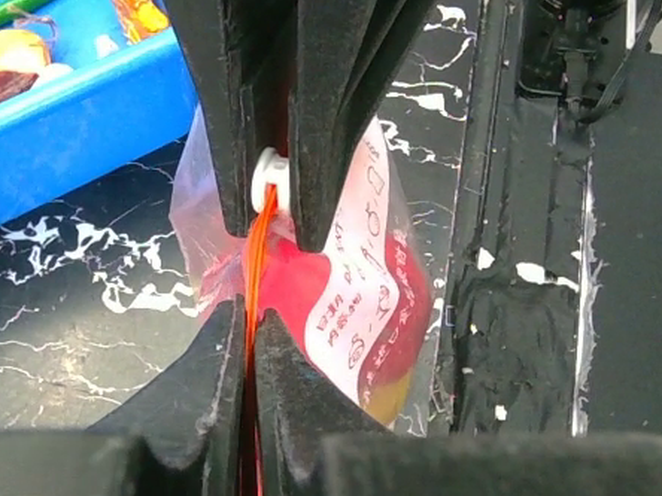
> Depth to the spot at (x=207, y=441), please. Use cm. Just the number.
7.3
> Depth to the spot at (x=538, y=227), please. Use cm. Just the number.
42.6
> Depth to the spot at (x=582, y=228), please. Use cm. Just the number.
42.3
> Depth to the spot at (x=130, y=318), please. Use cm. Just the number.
40.3
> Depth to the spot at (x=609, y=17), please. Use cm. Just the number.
47.5
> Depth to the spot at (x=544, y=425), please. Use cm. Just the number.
37.9
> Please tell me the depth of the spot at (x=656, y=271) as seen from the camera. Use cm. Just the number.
41.1
